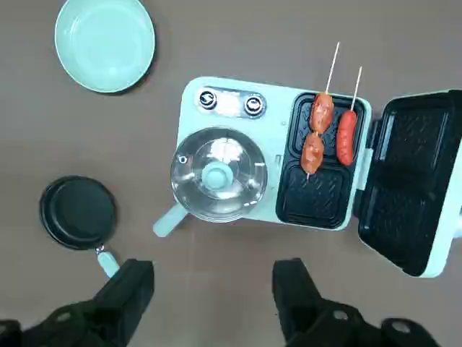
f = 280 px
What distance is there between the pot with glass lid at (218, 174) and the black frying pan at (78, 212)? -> About 389 millimetres.
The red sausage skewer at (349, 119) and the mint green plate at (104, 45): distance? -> About 500 millimetres.
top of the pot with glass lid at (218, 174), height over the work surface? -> About 176 millimetres.
